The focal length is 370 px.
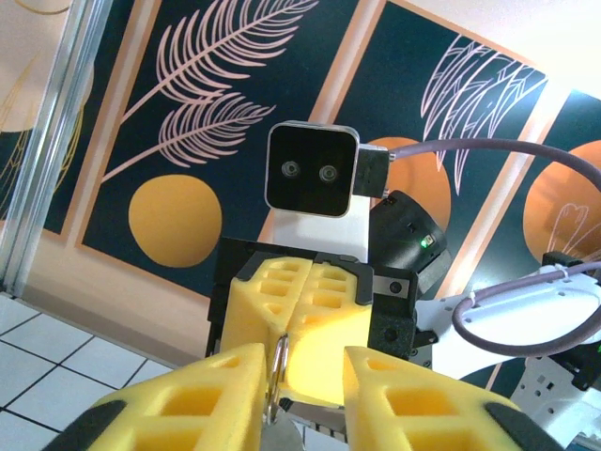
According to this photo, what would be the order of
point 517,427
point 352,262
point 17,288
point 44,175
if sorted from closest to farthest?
point 517,427
point 352,262
point 44,175
point 17,288

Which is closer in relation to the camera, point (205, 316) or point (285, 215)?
point (285, 215)

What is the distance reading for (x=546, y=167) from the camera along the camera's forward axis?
656mm

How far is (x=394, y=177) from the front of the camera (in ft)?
2.187

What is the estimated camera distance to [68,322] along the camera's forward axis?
0.647 m

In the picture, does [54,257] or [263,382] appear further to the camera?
[54,257]

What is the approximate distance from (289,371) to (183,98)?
0.646 metres

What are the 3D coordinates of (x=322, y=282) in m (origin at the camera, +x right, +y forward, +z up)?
(0.009, 0.141, -0.021)

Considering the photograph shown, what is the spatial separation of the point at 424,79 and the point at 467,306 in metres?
0.459

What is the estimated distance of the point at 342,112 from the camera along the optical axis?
25.53 inches

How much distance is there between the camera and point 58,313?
72.9 cm

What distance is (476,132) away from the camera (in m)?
0.648

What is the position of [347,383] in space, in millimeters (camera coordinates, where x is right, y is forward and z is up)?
(11, 82, -35)

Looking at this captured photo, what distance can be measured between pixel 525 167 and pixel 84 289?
858 millimetres

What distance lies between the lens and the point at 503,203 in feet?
2.196

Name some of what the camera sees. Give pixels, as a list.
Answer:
- keyring (277, 371)

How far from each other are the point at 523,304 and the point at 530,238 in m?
0.444

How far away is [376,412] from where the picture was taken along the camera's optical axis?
2.42 inches
